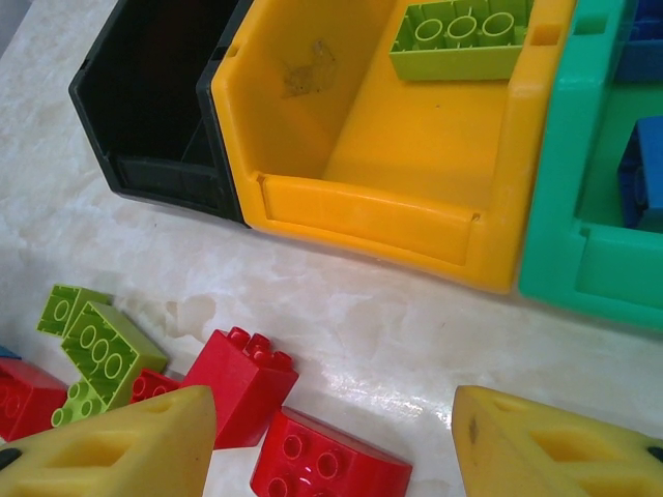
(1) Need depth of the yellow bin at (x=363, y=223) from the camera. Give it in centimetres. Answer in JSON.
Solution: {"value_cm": 15.6}
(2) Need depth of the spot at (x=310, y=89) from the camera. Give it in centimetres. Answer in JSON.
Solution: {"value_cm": 19.6}
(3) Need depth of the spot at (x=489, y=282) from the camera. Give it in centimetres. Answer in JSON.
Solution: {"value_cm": 13.4}
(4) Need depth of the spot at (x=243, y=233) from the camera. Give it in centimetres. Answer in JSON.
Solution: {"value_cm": 23.7}
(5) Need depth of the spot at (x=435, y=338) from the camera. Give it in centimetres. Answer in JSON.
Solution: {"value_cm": 16.8}
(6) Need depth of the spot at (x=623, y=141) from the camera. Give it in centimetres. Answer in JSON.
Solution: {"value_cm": 15.8}
